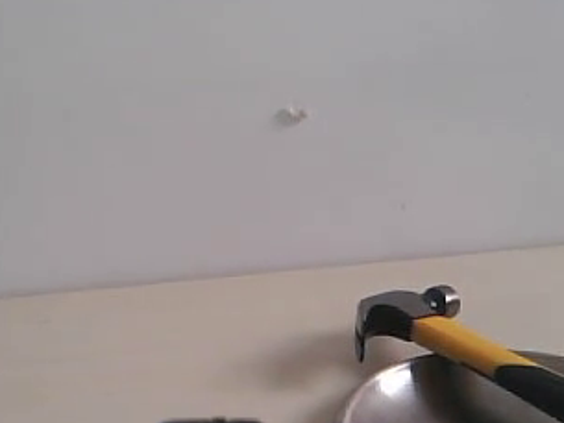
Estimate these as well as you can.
What distance separates the spot at pixel [243, 61] from the camera?
Roughly 642 mm.

What distance separates the spot at pixel [152, 290] from the camera?
Roughly 678 mm.

What distance separates the spot at pixel [211, 300] from the camera?
Roughly 664 mm.

What distance separates the spot at pixel [352, 181] from the camera?
Roughly 696 mm.

